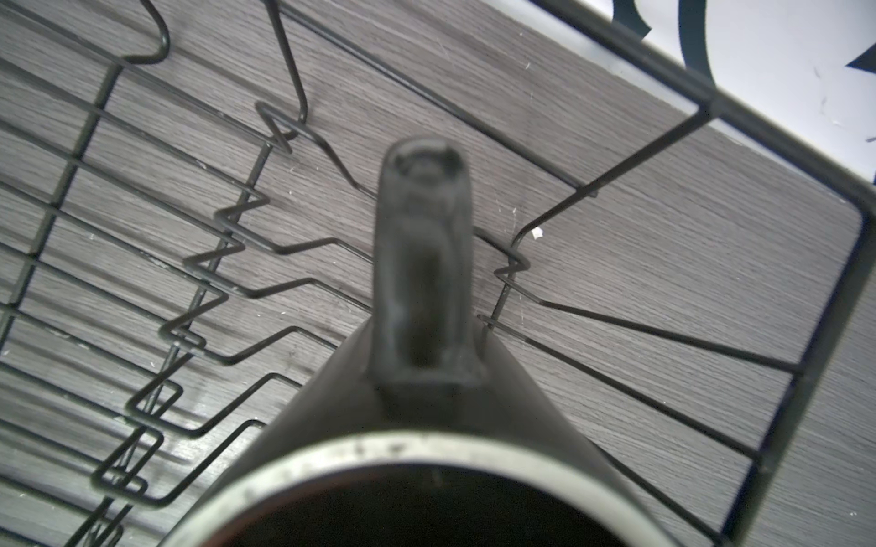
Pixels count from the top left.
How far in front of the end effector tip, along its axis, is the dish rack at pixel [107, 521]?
About 35 mm

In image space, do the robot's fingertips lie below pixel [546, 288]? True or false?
True

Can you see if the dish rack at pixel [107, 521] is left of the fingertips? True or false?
True

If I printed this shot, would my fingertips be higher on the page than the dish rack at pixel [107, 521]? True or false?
True

